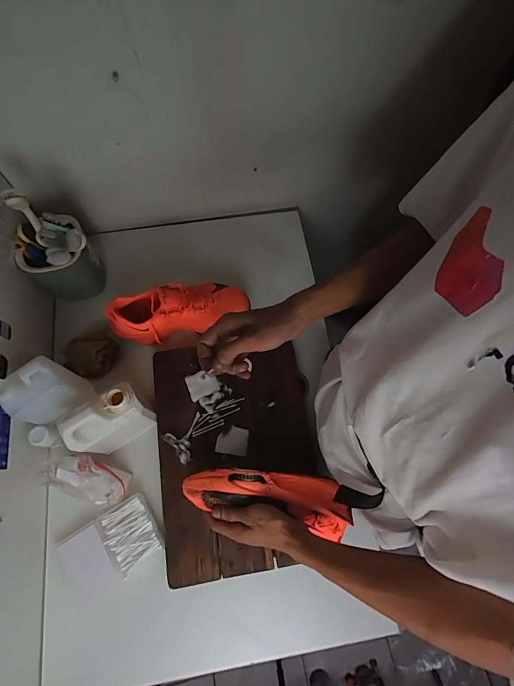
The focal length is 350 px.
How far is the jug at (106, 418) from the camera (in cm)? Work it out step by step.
Opposite edges: (67, 448), (140, 402)
Actual size ~ 15.2 cm
Apparent size = sqrt((140 - 67)**2 + (448 - 402)**2) = 86 px
Distance from the camera = focal length * actual size / apparent size = 350 * 15.2 / 86 = 61.9 cm
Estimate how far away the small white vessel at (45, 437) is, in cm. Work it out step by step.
Opposite edges: (27, 438), (61, 438)
Actual size ~ 5.9 cm
Apparent size = 61 - 27 = 34 px
Distance from the camera = focal length * actual size / apparent size = 350 * 5.9 / 34 = 60.7 cm
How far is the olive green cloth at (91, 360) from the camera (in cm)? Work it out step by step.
Opposite edges: (62, 356), (119, 356)
Actual size ~ 11.7 cm
Apparent size = 119 - 62 = 57 px
Distance from the camera = focal length * actual size / apparent size = 350 * 11.7 / 57 = 71.8 cm
